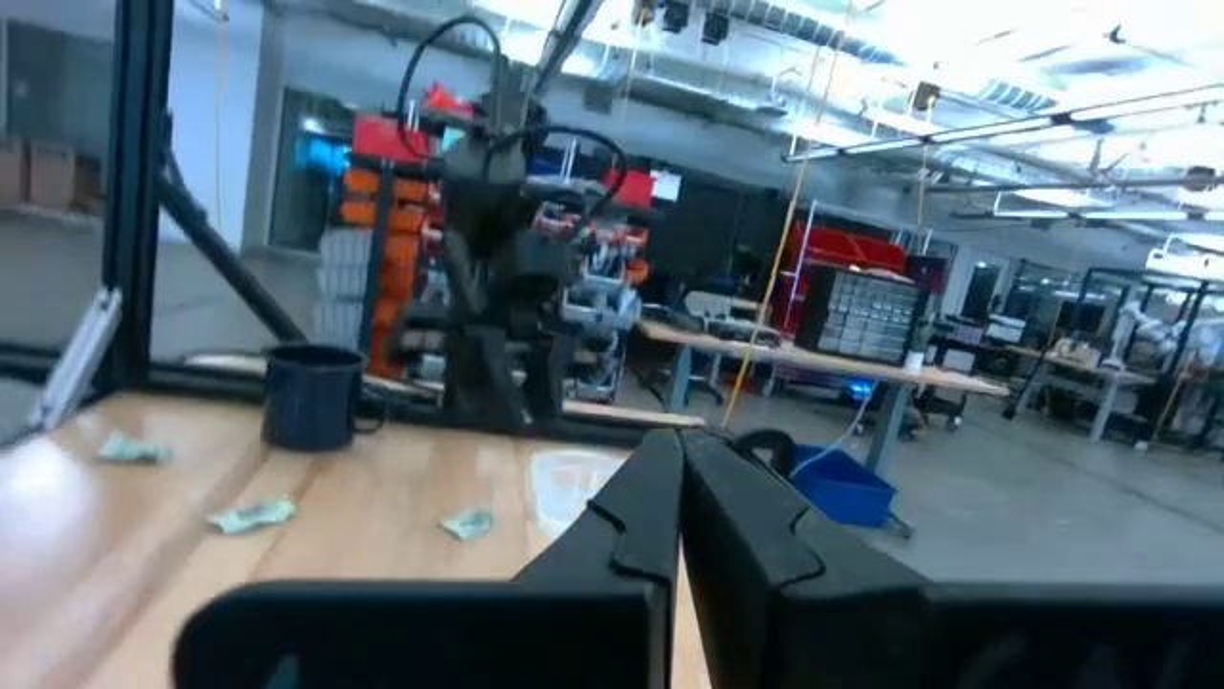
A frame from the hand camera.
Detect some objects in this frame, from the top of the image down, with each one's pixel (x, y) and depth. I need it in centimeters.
red storage bin: [375, 136], 258.4 cm
orange storage bin: [356, 180], 270.8 cm
red storage bin: [637, 188], 242.0 cm
orange storage bin: [358, 213], 272.5 cm
orange storage bin: [398, 247], 268.4 cm
orange storage bin: [637, 270], 235.6 cm
wooden workbench: [1112, 381], 517.4 cm
dark blue mug: [312, 391], 58.6 cm
white plastic container: [563, 481], 56.2 cm
blue plastic bin: [840, 487], 271.6 cm
wooden workbench: [102, 569], 37.8 cm

